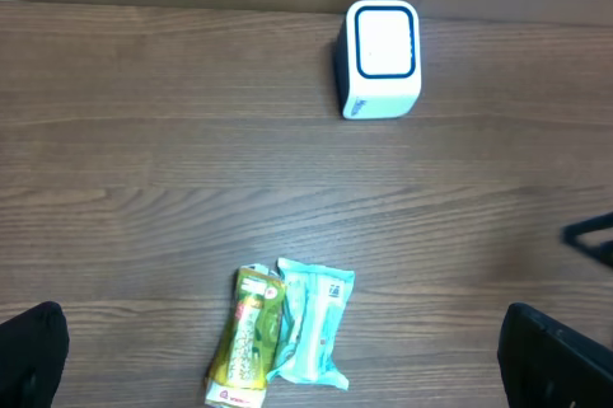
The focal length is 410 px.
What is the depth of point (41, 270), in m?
0.436
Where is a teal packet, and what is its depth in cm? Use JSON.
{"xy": [318, 285], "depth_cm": 44.6}
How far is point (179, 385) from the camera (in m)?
0.060
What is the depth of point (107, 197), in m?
0.467
